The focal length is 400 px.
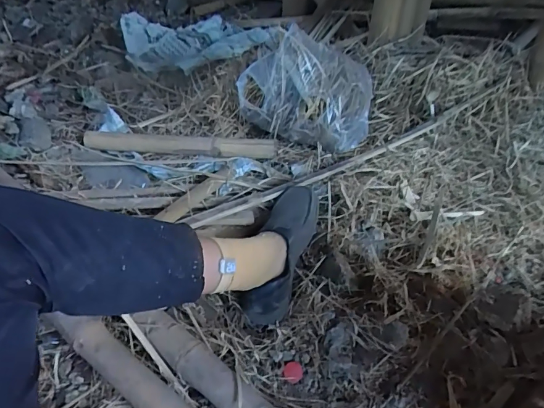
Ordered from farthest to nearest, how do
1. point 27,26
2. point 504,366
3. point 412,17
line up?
point 27,26 → point 412,17 → point 504,366

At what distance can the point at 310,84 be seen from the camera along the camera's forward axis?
0.868 m

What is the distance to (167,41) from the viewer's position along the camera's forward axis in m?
1.337

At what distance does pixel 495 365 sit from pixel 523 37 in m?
1.109

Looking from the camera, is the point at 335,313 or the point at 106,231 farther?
the point at 335,313

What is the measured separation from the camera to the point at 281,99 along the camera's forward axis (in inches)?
35.13

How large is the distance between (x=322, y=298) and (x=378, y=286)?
0.110m

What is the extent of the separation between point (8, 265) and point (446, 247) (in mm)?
705

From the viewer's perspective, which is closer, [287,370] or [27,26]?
[287,370]

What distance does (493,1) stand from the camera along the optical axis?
4.640 feet

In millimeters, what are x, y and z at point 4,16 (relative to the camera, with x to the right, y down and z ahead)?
(-962, -673, 1442)

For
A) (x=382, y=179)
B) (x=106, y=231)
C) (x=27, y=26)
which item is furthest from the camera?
(x=27, y=26)

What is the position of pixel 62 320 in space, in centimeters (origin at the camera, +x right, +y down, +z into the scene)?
(-30.5, 17.0, 57.5)

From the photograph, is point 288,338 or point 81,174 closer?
point 288,338

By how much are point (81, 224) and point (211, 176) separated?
15.81 inches

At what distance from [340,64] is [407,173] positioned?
0.272m

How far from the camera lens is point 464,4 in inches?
56.46

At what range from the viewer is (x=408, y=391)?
1.964 feet

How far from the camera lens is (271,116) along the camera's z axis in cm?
91.3

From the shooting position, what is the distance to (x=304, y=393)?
0.607m

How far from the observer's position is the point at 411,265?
75.4 centimetres

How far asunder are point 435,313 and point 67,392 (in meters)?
0.590

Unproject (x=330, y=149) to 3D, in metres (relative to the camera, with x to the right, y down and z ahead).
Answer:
(0.132, -0.123, 0.917)
